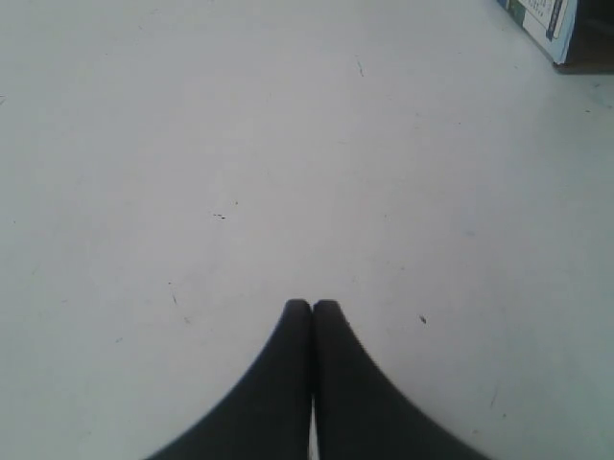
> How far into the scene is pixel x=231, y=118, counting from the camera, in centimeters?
around 40.3 cm
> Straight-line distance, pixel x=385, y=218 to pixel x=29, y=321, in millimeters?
around 219 mm
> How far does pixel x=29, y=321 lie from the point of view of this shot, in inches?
around 10.4 in
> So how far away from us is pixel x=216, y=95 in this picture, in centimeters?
around 42.9 cm
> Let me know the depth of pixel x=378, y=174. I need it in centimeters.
around 34.6 cm
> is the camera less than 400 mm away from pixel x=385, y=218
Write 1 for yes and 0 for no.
1
